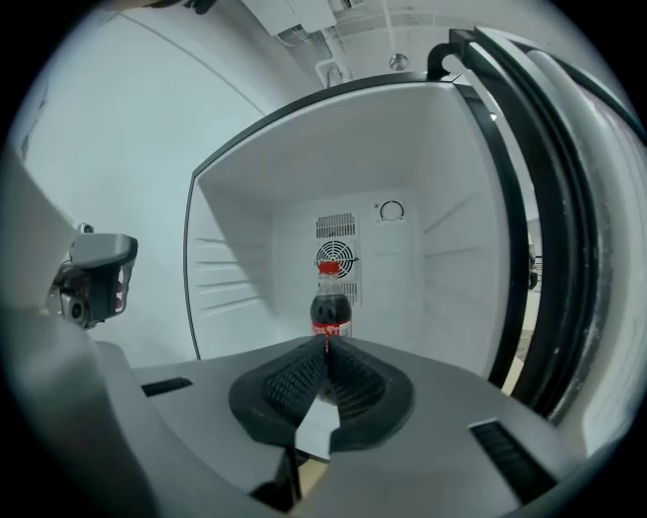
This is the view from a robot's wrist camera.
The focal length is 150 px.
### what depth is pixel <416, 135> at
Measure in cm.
around 13.4 cm

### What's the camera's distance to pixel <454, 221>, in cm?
around 11.8 cm

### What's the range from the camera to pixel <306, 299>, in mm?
around 354 mm

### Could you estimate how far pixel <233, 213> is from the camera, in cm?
around 28.0 cm

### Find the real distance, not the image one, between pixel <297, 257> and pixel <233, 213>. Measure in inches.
around 6.8 in

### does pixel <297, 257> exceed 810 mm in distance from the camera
nope

